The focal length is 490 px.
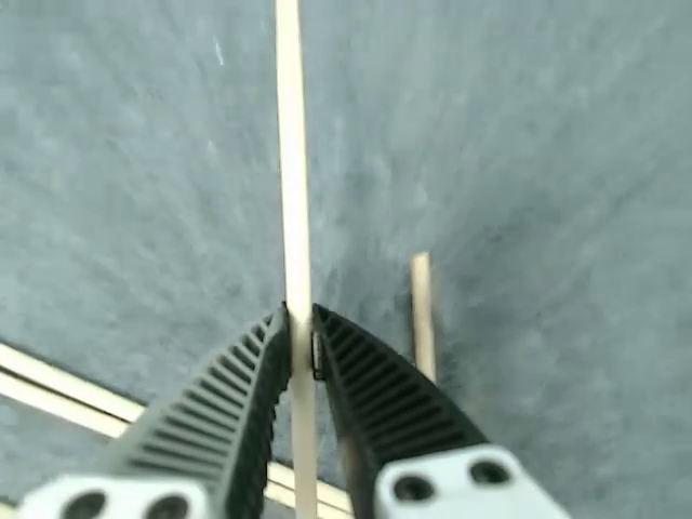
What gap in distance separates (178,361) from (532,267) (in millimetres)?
147

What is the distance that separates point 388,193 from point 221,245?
68 millimetres

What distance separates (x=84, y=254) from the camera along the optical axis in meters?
0.18

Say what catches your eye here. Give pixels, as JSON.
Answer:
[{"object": "held chopstick", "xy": [290, 151]}]

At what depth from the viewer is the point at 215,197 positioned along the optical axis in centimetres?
18.4

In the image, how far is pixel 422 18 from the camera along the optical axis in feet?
0.60

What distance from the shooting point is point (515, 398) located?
215 millimetres

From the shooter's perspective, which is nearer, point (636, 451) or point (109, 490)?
point (109, 490)

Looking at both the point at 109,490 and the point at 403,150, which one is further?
the point at 403,150

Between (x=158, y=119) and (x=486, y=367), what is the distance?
0.538 ft

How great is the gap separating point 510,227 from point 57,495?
177 millimetres

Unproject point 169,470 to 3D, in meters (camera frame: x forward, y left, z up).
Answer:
(0.079, 0.027, -0.035)

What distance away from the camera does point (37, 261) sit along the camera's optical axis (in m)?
0.18

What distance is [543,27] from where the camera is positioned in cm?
18.7

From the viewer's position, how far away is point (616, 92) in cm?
19.5

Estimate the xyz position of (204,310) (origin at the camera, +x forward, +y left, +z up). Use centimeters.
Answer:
(18.9, 5.0, -2.1)

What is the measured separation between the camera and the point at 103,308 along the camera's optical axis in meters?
0.18
